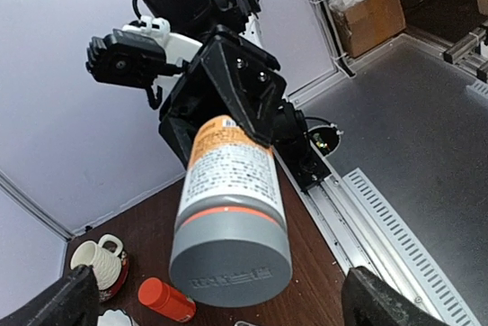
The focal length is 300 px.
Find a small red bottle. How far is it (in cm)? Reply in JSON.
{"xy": [157, 294], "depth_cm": 43.5}
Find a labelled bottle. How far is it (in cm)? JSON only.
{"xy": [231, 261], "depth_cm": 10.9}
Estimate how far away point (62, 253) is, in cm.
84.5
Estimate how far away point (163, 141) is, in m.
0.819
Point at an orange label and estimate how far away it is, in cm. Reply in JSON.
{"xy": [219, 132], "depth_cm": 17.4}
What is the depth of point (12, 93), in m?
0.658
